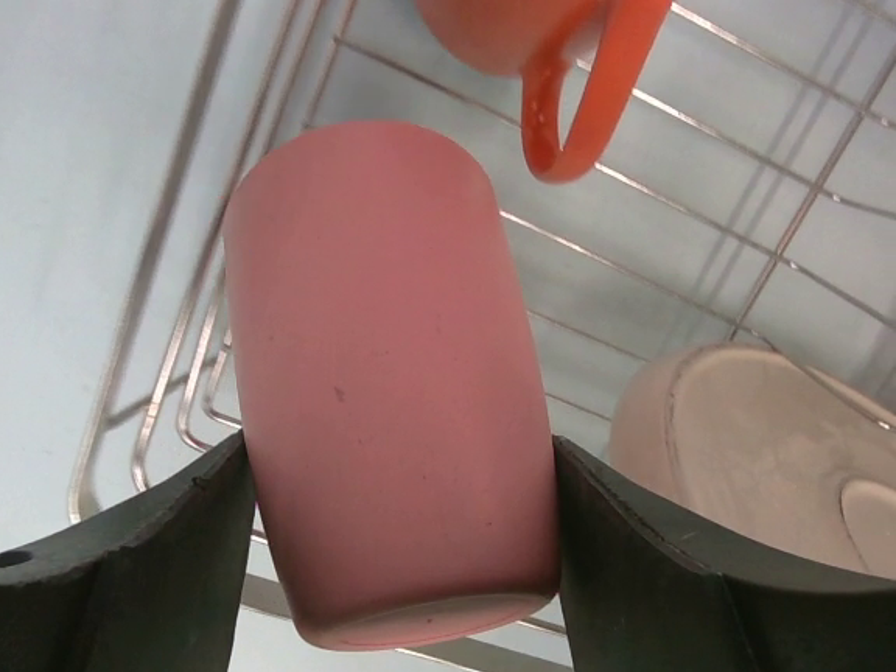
1. To place the rack seen at <590, 273> at the cup seen at <392, 405>, which direction across the image would it travel, left or right?
left
2. Is the cup seen at <392, 405> too wide to fit between the fingers when they open to 2 inches? Reply YES or NO.
YES
3. Answer farther or closer: relative to the camera, which way must the rack seen at <590, 273> move to reach the cup seen at <392, 405>?
closer
4. In the wrist camera image, which vertical direction is the rack seen at <590, 273> from the cup seen at <392, 405>? Reply with down or up.
up
